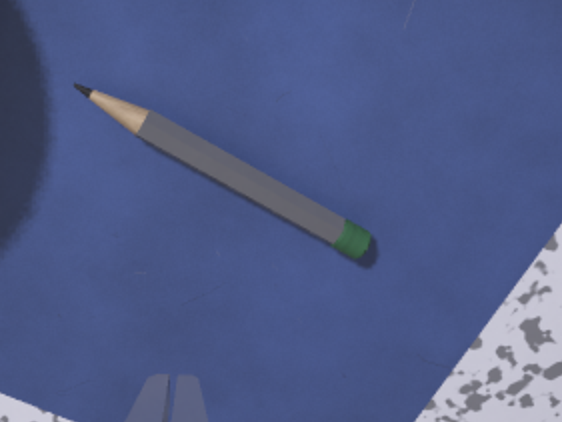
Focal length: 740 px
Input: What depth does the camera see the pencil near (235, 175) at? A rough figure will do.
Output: 23 centimeters.
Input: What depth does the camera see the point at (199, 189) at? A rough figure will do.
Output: 24 centimeters.
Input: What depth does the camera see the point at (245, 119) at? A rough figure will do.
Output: 23 centimeters.
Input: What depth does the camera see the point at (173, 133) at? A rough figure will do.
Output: 22 centimeters.
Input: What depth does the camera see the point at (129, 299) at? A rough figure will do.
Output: 26 centimeters.
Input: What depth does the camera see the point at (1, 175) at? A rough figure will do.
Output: 24 centimeters.
